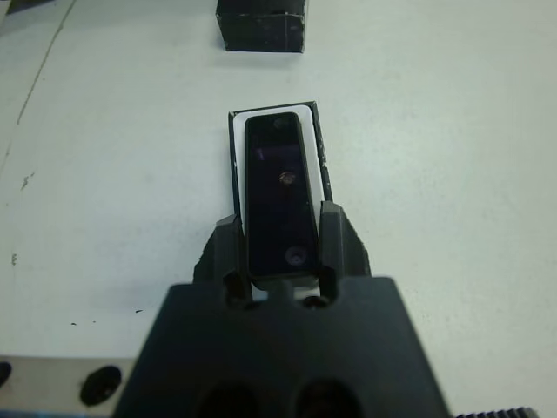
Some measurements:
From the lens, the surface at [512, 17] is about 18.3 centimetres away.
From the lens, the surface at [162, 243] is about 15.0 centimetres away.
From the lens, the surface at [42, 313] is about 14.3 centimetres away.
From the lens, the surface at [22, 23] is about 19.8 centimetres away.
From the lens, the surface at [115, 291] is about 14.5 centimetres away.
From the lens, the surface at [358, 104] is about 16.9 centimetres away.
